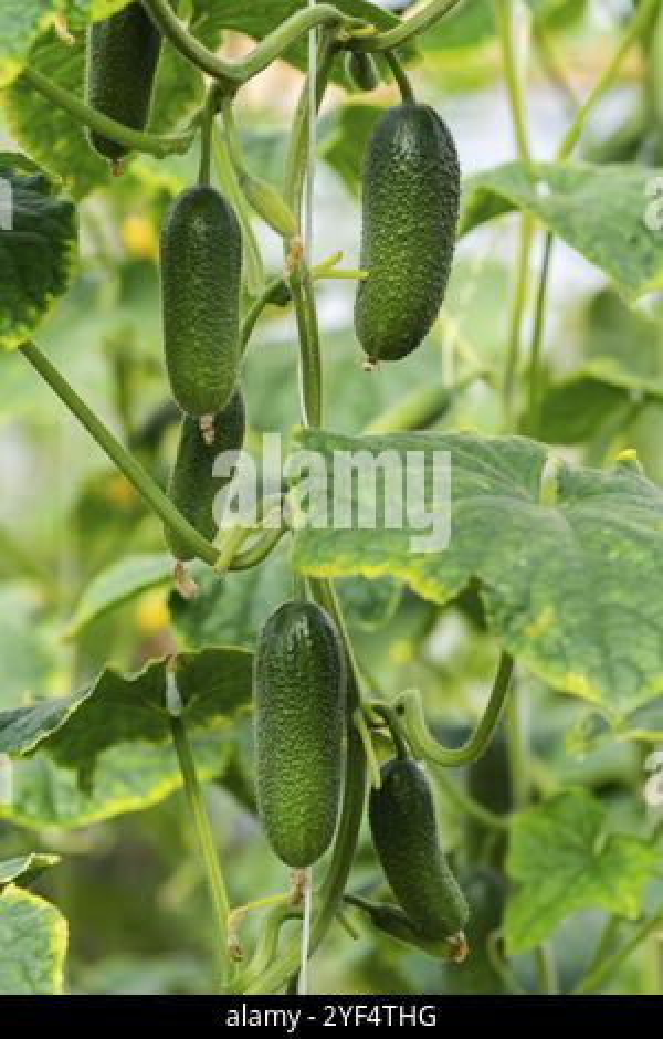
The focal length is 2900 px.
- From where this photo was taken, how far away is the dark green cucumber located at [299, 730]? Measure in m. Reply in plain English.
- Along the camera's viewing axis, the dark green cucumber located at [299, 730] is 1.08 metres out.
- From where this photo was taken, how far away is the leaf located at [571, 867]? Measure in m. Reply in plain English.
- Along the camera's viewing axis, the leaf located at [571, 867] is 1.45 metres out.
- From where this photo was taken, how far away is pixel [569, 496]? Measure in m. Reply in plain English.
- Along the camera's viewing axis, pixel [569, 496] is 1.13 metres out.
